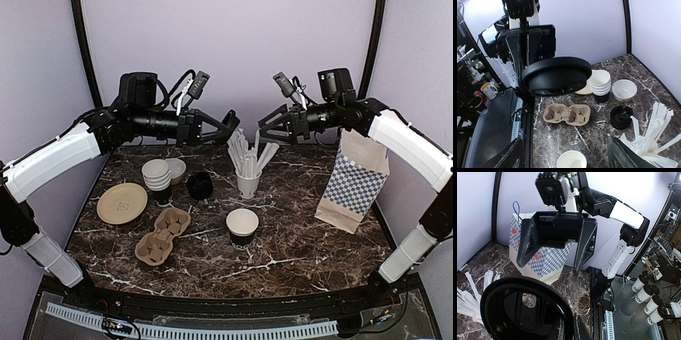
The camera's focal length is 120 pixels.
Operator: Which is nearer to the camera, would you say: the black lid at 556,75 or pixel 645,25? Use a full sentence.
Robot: Of the black lid at 556,75 and pixel 645,25, the one in front from the camera's view is the black lid at 556,75.
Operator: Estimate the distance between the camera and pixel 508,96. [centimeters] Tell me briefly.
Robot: The distance from the camera to pixel 508,96 is 80.3 cm.
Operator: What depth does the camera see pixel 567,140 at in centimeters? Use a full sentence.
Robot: In this image, the depth of pixel 567,140 is roughly 45.9 cm.
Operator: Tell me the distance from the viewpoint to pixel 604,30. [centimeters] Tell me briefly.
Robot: Along the camera's viewing axis, pixel 604,30 is 70.0 cm out.
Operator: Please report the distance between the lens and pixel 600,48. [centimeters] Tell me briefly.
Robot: Pixel 600,48 lies at roughly 77.4 cm from the camera.
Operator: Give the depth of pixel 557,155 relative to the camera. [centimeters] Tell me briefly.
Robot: The distance from the camera to pixel 557,155 is 42.1 cm.
